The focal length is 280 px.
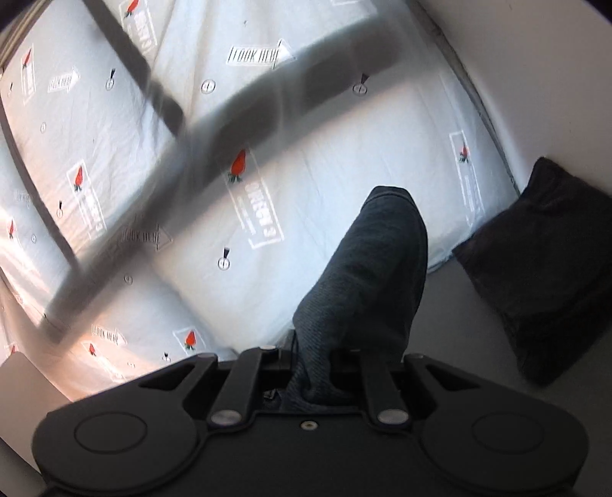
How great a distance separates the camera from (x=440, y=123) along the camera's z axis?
19.76 inches

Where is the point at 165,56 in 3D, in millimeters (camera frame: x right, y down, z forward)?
(-326, -461, 435)

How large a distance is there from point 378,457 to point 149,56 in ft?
2.445

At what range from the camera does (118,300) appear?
0.673m

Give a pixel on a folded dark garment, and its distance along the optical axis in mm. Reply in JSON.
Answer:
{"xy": [543, 275], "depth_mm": 311}

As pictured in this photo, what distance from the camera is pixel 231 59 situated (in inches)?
17.76

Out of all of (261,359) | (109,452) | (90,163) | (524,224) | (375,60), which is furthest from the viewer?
(90,163)

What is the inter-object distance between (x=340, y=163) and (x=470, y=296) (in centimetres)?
36.9

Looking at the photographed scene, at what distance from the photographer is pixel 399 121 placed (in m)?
0.508

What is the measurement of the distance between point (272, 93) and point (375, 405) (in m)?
0.570

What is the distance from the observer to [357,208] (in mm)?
594

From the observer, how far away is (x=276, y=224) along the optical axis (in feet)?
1.969

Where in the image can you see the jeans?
(371,275)

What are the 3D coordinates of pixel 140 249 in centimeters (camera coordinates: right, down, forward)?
(-42.8, -3.7, 61.3)

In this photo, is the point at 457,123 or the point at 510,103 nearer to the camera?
the point at 510,103

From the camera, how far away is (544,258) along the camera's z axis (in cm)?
31.9

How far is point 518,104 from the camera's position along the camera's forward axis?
1.224ft

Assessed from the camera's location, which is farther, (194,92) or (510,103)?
(194,92)

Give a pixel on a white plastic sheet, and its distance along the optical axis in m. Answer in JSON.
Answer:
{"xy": [306, 153], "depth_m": 0.538}

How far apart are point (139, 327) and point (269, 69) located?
2.481 feet
